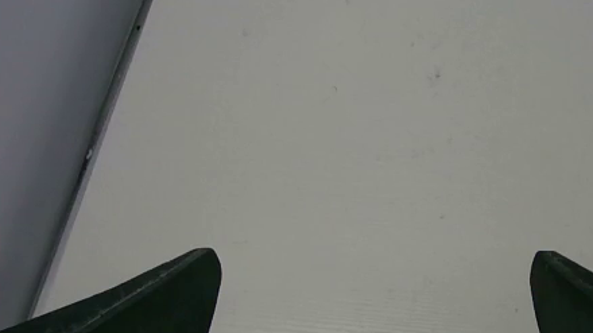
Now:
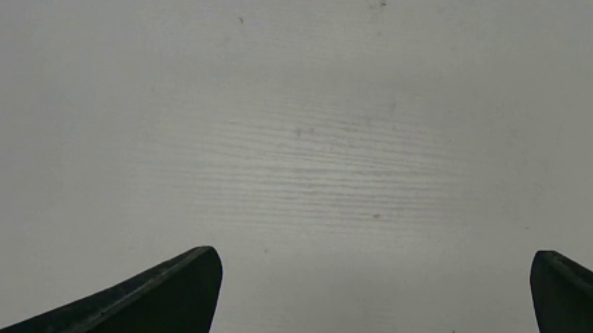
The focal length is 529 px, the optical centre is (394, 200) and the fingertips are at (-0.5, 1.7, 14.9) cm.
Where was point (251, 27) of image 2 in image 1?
[344, 92]
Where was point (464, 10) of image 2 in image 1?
[498, 76]
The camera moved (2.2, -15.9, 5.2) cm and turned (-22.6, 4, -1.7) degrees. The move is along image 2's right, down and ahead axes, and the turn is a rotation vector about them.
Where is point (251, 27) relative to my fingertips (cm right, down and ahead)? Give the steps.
Match in image 1: (344, 92)
Lens distortion: small
With the camera's turn undone = (344, 92) rotated by (22.6, -4, 1.7) degrees = (300, -164)
Disparity in y = -164 - 27 = -191 px
Pixels from centre = -164 - 200 = -364 px
Depth = (focal length * move down - pixels from centre * move ahead) / disparity = (529 * (-15.9) - (-364) * 5.2) / (-191) = (-8411.1 - (-1892.8)) / (-191) = -6518.3 / (-191) = 34.1 cm
Right of the camera = (x - centre x) * depth / focal length = (251 - 394) * 34.1 / 529 = -9.2 cm
Down from the camera = (y - centre y) * depth / focal length = (27 - 200) * 34.1 / 529 = -11.2 cm
Offset = (right, down, depth) - fingertips = (-9.2, -11.2, 34.1) - (-0.5, 1.7, 14.9) = (-8.7, -12.9, 19.2) cm
Is that point where the fingertips would close? no
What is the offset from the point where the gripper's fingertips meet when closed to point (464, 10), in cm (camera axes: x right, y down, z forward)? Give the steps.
Match in image 1: (498, 76)
Lens distortion: small
With the camera's turn undone = (498, 76) rotated by (22.6, -4, 1.7) degrees = (484, -174)
Disparity in y = -174 - 10 = -184 px
Pixels from centre = -174 - 200 = -374 px
Depth = (focal length * move down - pixels from centre * move ahead) / disparity = (529 * (-15.9) - (-374) * 5.2) / (-184) = (-8411.1 - (-1944.8)) / (-184) = -6466.3 / (-184) = 35.1 cm
Right of the camera = (x - centre x) * depth / focal length = (464 - 394) * 35.1 / 529 = 4.6 cm
Down from the camera = (y - centre y) * depth / focal length = (10 - 200) * 35.1 / 529 = -12.6 cm
Offset = (right, down, depth) - fingertips = (4.6, -12.6, 35.1) - (-0.5, 1.7, 14.9) = (5.1, -14.3, 20.2) cm
Is that point where the fingertips would close? no
